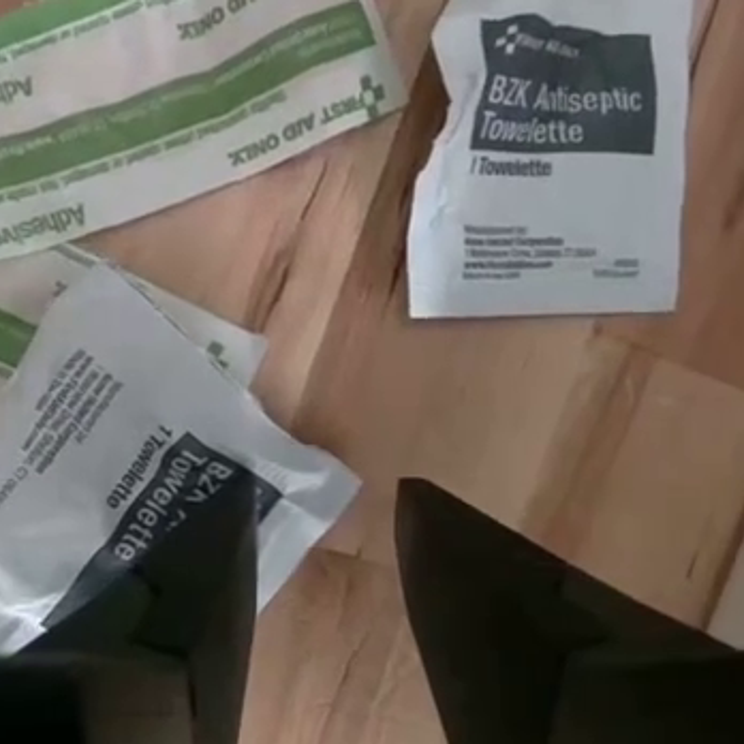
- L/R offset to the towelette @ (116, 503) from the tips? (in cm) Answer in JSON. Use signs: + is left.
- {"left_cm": 3.0}
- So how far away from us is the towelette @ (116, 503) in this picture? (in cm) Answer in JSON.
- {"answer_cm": 8.8}
